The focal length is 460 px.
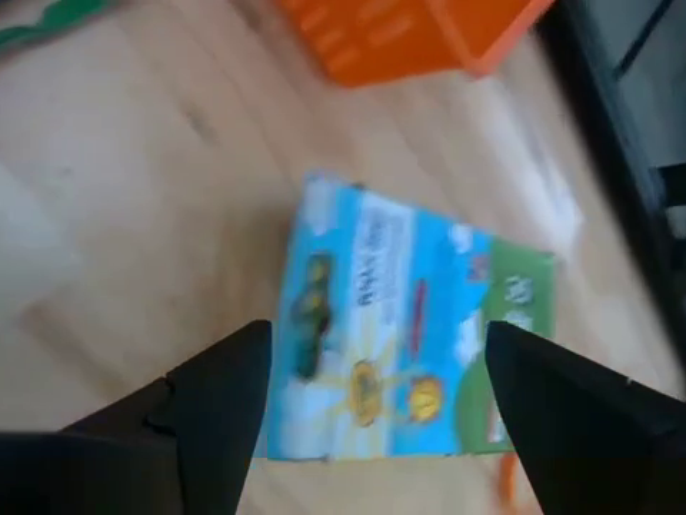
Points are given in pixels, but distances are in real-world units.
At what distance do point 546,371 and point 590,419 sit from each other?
0.040 ft

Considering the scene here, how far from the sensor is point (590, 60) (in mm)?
240

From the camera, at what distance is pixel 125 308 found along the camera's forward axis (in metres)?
0.114

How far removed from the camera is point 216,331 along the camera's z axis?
5.02 inches

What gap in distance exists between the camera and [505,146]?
0.696 ft

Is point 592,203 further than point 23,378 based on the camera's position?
Yes

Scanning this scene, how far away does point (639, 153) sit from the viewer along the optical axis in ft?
0.884

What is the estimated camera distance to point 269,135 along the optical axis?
140mm

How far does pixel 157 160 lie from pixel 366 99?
78 millimetres

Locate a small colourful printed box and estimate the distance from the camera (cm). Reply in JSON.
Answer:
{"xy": [396, 322], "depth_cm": 13.3}

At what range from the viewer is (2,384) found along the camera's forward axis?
3.86 inches

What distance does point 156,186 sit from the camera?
4.73 inches

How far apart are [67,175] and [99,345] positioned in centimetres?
4.1

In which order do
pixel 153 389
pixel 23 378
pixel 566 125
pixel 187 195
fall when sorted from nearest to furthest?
1. pixel 153 389
2. pixel 23 378
3. pixel 187 195
4. pixel 566 125

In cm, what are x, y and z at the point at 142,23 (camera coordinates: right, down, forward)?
(-5.3, -6.1, 12.0)

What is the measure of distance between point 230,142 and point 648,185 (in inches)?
10.09

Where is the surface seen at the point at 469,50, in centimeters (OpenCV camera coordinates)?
(3.1, -5.0, 11.3)

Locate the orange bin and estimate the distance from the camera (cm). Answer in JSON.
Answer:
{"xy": [410, 35], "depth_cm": 11.9}

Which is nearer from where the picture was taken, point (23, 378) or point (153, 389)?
point (153, 389)
